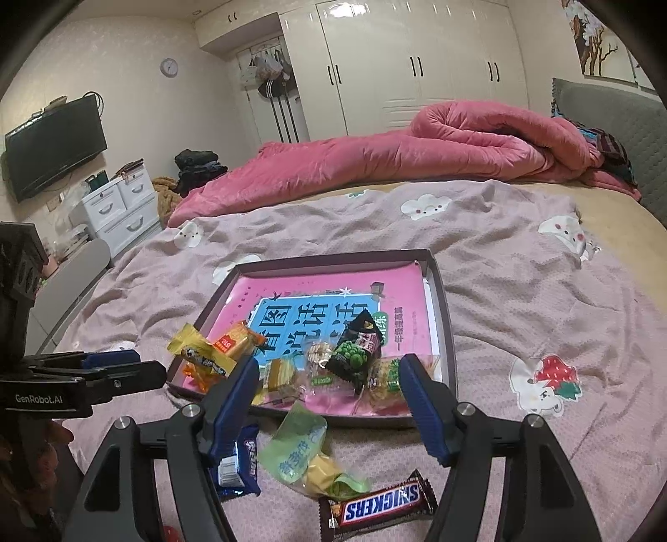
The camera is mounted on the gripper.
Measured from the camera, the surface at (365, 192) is 52.3 cm away.
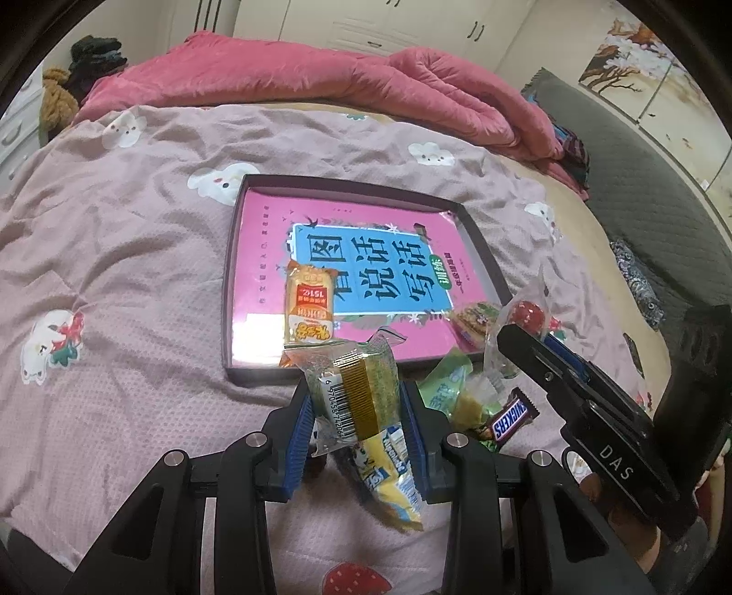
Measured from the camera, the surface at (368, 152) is 38.6 cm away.
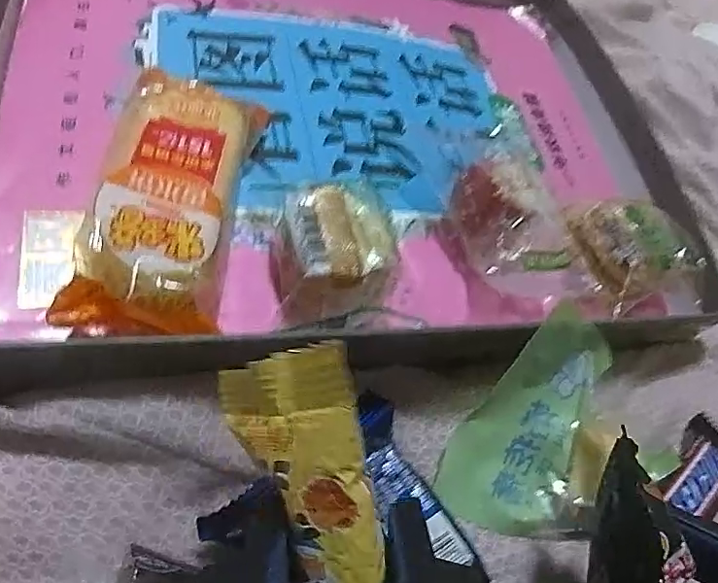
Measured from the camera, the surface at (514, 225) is 20.4 cm away.
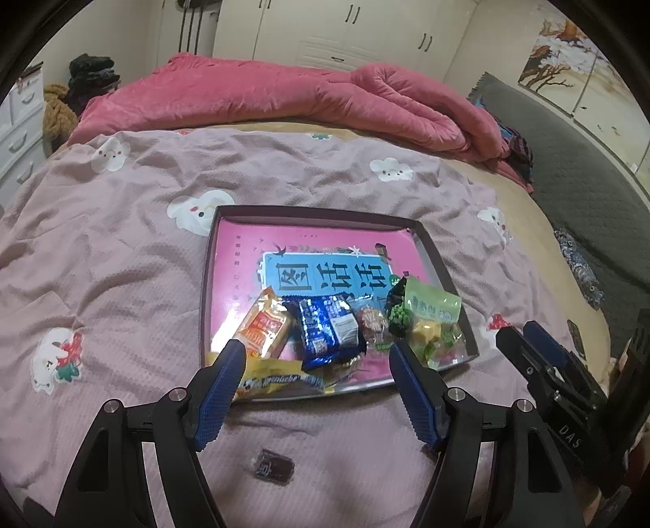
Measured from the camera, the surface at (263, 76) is 53.9 cm away.
